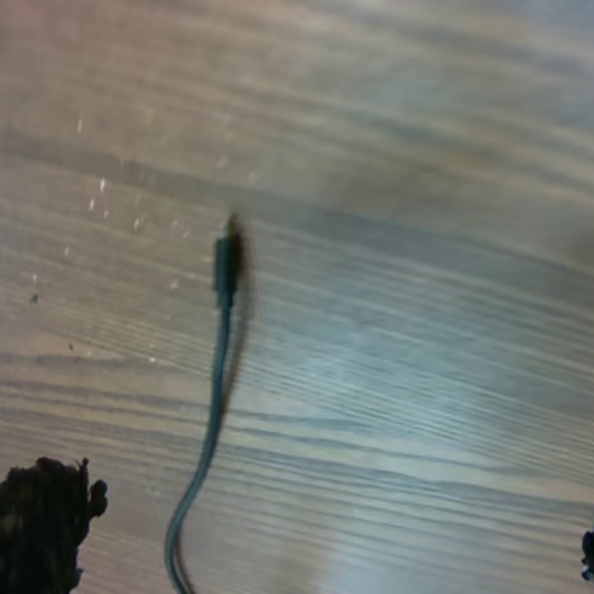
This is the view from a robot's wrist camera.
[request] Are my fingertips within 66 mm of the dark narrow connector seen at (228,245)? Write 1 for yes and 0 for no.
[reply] 0
